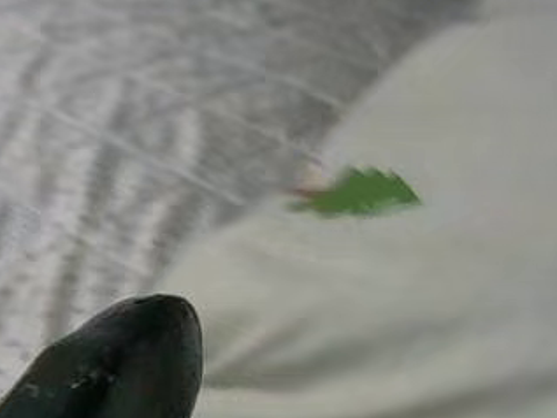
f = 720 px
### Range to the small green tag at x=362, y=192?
27.4 cm.

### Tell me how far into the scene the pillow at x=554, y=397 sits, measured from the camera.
19.5 cm.

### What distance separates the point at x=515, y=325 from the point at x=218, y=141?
40.2 cm.

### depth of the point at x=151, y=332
8.7 cm.

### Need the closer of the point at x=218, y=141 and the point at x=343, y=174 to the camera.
The point at x=343, y=174.

